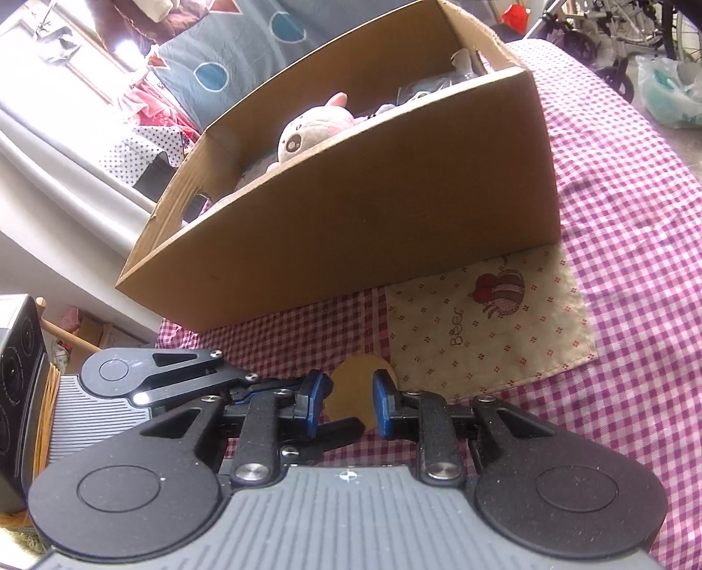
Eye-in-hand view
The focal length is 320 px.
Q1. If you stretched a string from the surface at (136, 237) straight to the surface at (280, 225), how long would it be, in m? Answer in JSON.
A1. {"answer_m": 1.112}

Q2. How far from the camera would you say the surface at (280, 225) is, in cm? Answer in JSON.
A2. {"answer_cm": 18.2}

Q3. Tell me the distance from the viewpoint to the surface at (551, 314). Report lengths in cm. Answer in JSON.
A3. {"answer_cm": 15.9}

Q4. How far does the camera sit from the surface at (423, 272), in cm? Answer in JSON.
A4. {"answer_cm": 21.4}

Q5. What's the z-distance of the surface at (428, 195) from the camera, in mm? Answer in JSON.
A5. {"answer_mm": 154}

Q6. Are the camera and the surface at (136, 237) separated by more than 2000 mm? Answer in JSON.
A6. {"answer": false}

